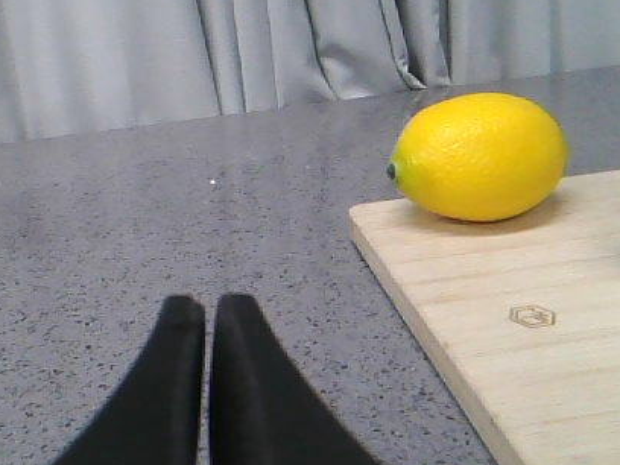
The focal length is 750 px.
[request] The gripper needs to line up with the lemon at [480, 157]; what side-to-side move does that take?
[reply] Right by 13.2 centimetres
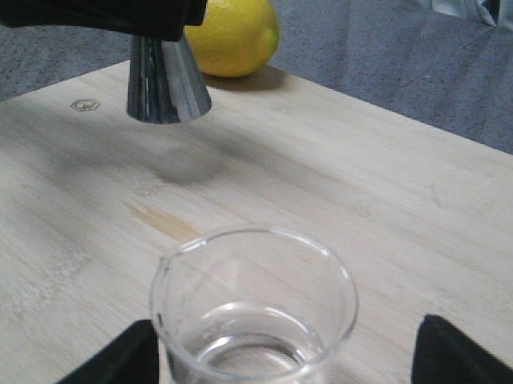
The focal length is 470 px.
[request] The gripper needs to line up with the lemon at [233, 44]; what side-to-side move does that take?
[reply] Left by 3.6 centimetres
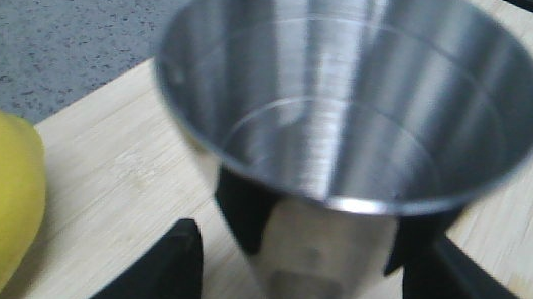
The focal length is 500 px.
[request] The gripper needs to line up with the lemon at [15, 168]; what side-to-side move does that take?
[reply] Left by 7.6 centimetres
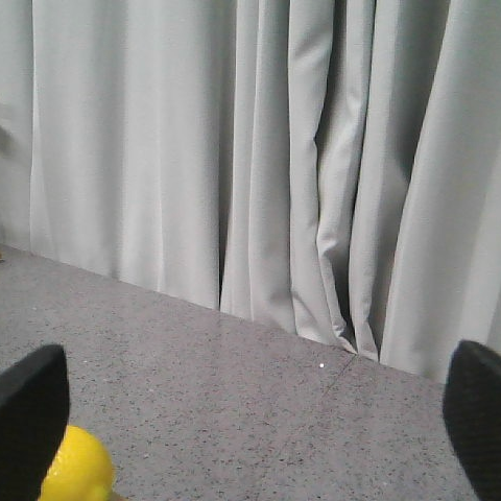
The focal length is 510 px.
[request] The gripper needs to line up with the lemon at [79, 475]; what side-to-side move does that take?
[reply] Left by 11.2 centimetres
